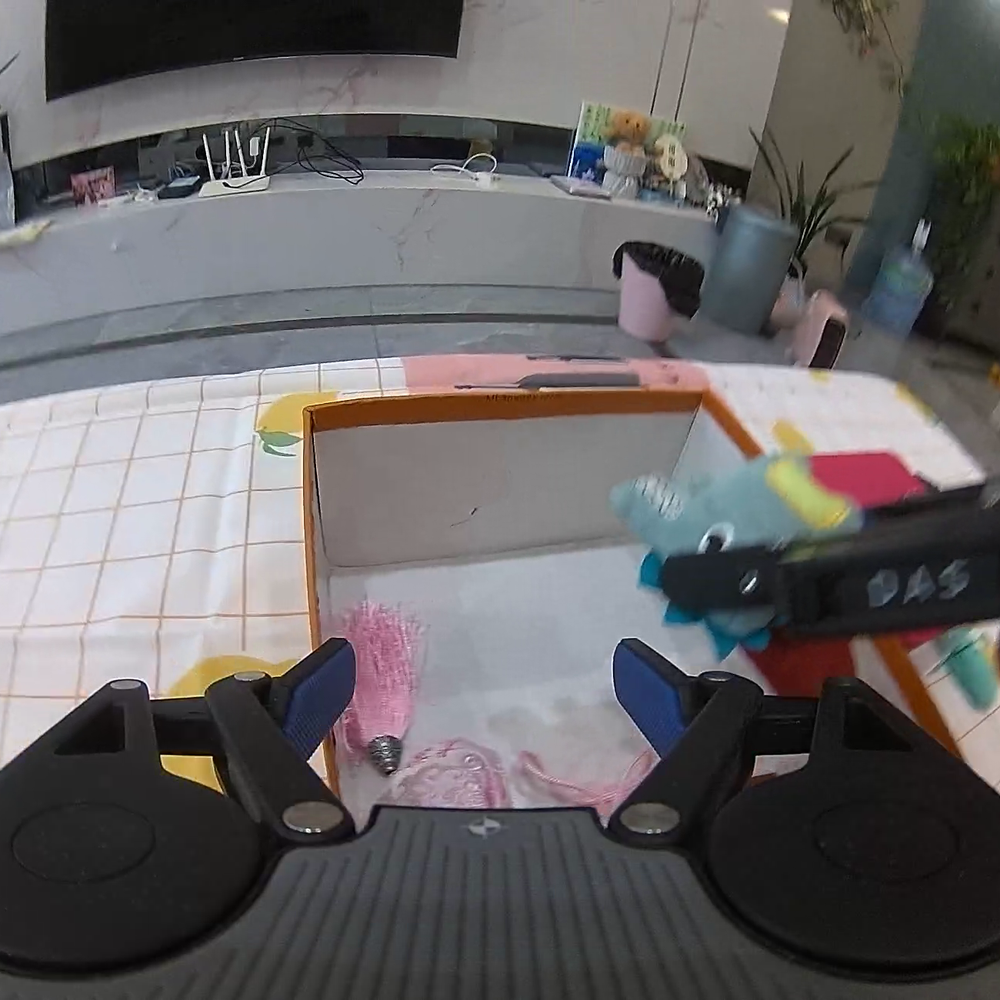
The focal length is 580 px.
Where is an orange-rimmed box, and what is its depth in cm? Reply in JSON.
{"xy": [465, 511], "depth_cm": 30.5}
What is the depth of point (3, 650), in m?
0.24
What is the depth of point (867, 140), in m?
1.60
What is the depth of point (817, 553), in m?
0.10
